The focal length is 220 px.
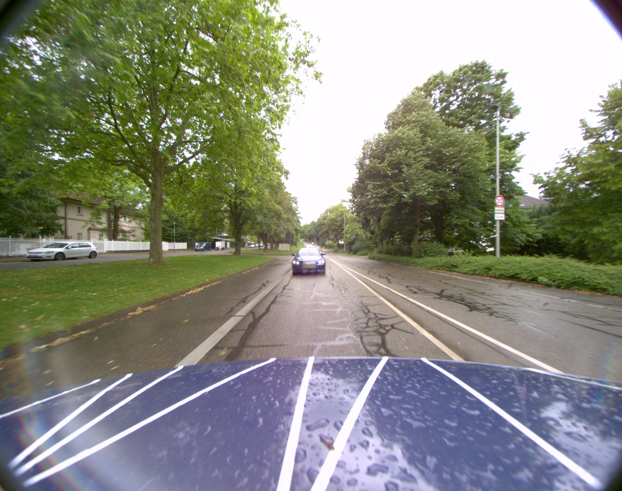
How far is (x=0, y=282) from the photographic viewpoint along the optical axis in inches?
292

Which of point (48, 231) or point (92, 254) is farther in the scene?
point (48, 231)

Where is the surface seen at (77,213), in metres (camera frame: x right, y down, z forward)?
(-32.01, -4.73, 29.79)

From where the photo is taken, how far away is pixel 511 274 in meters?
10.0

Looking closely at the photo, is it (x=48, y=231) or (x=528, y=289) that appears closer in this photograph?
(x=528, y=289)

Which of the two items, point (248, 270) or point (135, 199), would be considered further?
point (135, 199)

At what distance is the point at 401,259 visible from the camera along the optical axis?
19.3 metres

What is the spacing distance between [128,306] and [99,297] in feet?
5.26

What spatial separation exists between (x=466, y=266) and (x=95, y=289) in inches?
681

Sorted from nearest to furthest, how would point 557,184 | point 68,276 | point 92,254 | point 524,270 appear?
point 68,276, point 524,270, point 557,184, point 92,254

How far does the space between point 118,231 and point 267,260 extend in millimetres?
22355

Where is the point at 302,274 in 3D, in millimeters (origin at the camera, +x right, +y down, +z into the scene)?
(-518, 1376, 11506)

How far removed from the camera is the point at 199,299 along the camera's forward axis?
7397mm

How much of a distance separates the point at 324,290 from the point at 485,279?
8818mm

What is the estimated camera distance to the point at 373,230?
4028 centimetres

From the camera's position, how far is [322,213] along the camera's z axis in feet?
195

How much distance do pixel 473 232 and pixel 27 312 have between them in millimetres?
23342

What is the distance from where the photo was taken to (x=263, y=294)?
7.85 m

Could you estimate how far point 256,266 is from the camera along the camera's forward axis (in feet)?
56.2

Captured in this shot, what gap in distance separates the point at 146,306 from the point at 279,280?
18.5 ft

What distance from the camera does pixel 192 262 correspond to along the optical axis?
54.5ft

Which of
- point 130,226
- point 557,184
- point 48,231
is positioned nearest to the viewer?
point 557,184

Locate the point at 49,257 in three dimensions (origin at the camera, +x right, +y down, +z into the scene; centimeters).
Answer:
(-1892, 69, 1571)
